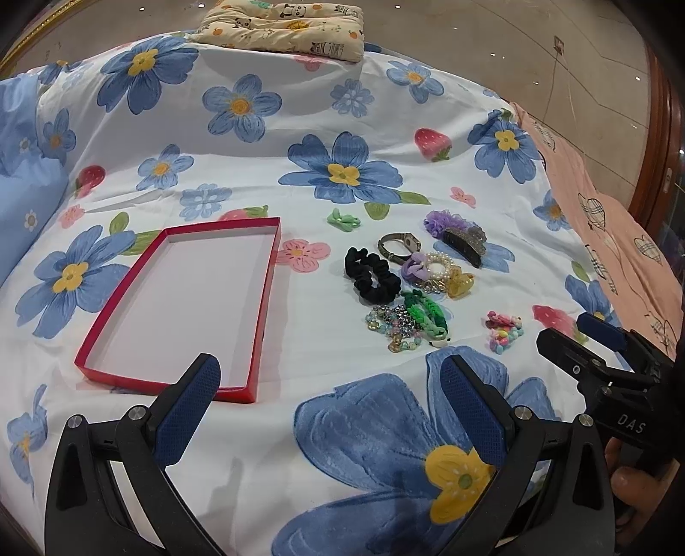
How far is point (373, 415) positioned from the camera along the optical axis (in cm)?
17.7

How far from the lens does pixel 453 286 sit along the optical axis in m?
0.327

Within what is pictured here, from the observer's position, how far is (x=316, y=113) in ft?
1.801

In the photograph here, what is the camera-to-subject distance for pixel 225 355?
23.5cm

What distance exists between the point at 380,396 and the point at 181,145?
2.097 feet

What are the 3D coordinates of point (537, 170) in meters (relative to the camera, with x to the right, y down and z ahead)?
(0.605, -0.321, 0.539)

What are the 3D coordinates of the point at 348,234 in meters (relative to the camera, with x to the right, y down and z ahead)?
(0.029, -0.074, 0.413)

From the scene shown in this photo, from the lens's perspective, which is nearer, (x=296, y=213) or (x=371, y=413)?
(x=371, y=413)

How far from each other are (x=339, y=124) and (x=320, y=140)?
0.066m

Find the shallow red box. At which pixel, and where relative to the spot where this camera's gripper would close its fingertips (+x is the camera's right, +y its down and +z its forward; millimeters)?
(180, 308), offset (-182, -1, 152)

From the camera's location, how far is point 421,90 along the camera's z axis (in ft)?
1.842

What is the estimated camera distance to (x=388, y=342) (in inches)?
10.33

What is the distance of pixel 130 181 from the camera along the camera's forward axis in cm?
45.8

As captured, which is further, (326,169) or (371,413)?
(326,169)

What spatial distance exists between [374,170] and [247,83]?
1.240 ft

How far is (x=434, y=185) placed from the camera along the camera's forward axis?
60.9 centimetres

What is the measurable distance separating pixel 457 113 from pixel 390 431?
0.810 m

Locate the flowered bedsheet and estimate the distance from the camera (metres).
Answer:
(377, 432), 0.173 metres

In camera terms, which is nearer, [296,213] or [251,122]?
[296,213]
